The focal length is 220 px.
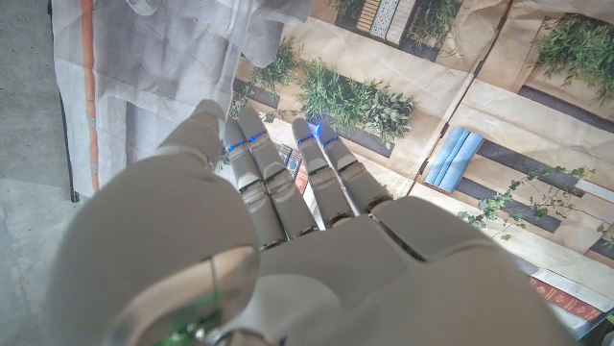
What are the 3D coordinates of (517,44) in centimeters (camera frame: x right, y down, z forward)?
(37.4, -21.2, 37.3)

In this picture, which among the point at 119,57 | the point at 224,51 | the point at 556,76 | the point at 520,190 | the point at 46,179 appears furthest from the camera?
the point at 46,179

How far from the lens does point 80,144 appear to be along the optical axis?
0.76 metres

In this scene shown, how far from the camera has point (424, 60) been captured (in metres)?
0.41

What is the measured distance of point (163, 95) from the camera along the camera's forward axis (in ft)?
1.99

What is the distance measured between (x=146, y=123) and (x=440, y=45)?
2.531ft

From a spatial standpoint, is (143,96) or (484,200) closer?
(484,200)

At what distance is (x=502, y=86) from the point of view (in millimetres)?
388

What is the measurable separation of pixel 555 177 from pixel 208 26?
810 mm

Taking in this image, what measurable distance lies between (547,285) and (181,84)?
38.45 inches

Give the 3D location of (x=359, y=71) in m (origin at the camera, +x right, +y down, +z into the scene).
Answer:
(0.119, -0.203, 0.448)

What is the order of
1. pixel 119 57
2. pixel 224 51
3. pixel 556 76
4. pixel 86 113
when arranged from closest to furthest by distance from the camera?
pixel 556 76 < pixel 224 51 < pixel 119 57 < pixel 86 113

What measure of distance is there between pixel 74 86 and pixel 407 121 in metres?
0.99

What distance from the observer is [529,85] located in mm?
380

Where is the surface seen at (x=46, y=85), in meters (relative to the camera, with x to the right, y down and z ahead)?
(-0.823, -0.274, 0.692)

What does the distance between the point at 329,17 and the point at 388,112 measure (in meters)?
0.21

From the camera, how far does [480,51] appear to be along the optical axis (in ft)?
1.27

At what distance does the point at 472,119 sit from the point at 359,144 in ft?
0.70

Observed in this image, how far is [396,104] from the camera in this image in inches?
17.68

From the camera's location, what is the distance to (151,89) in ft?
1.99

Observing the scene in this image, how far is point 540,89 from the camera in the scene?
14.91 inches

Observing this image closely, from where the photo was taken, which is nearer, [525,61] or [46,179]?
[525,61]
